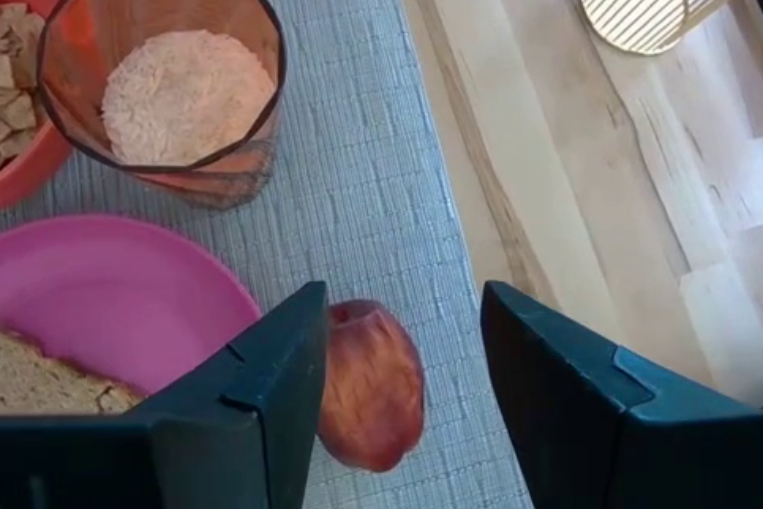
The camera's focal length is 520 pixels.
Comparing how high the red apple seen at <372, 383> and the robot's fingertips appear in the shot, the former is lower.
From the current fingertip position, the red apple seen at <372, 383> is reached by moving 9 mm to the left, 90 mm down and 95 mm forward.
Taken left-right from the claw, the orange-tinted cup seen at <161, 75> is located 100 mm to the left.
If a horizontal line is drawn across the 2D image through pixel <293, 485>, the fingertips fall above it.
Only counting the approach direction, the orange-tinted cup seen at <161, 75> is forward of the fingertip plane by 136 mm.
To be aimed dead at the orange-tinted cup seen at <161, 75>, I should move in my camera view up.
